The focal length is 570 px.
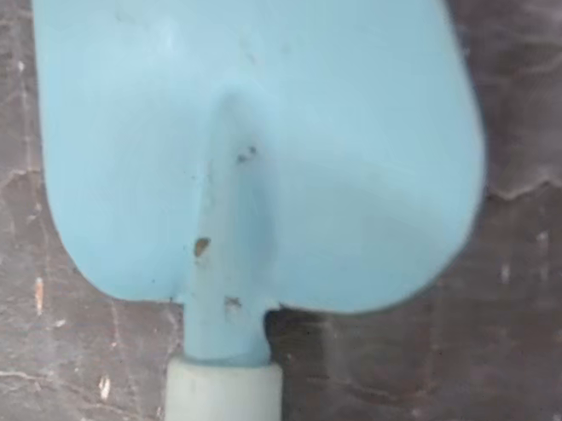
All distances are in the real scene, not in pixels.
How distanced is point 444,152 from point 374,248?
15 millimetres

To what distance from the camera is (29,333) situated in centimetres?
11.4

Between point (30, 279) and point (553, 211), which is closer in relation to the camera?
point (553, 211)

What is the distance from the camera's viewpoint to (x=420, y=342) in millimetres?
97

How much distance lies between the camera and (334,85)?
0.086 metres

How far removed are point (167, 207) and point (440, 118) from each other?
40mm

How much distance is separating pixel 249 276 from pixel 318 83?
0.027m

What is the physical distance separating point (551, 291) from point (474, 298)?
1.1 centimetres

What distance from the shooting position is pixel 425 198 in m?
0.085

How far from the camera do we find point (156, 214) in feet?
0.270

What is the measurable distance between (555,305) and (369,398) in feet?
0.106

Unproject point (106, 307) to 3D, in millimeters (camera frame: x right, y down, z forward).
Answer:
(-36, 18, 111)

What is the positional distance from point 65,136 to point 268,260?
0.112ft

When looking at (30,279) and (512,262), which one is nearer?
(512,262)

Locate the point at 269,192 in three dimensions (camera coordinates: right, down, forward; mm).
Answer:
(-2, -2, 85)

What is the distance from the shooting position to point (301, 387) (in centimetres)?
10.6

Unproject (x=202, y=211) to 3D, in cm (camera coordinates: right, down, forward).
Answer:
(-1.1, 0.0, 7.9)

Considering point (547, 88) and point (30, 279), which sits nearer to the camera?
point (547, 88)

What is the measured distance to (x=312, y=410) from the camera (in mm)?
105

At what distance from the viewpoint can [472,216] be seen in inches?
3.49

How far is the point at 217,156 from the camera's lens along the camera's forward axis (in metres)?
0.084
